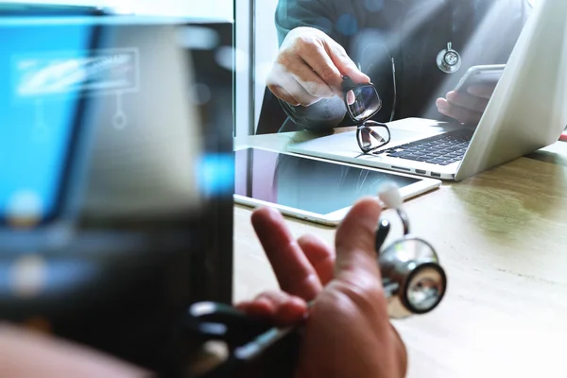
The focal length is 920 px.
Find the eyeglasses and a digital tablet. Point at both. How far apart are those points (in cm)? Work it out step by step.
Eyeglasses: at (363, 112), depth: about 125.1 cm
Digital tablet: at (312, 183), depth: about 101.8 cm
Difference in the image plane: about 12.5 cm
Depth difference = 125.1 - 101.8 = 23.3 cm
Distance = sqrt(difference in the image plane^2 + depth difference^2) = sqrt(12.5^2 + 23.3^2) = 26.4 cm
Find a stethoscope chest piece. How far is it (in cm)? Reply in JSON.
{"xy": [412, 277], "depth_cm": 65.9}
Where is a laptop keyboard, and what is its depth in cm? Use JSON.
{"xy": [434, 148], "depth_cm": 119.7}
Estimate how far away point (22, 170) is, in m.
0.576
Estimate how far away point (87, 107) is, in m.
0.596
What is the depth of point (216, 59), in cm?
64.2
